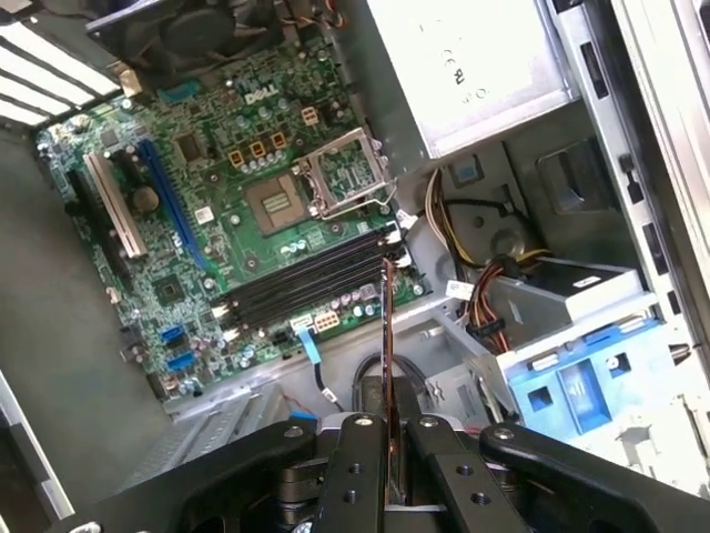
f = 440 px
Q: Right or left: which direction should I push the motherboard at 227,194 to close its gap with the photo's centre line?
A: right
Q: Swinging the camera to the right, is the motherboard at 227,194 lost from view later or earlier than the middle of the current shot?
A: earlier
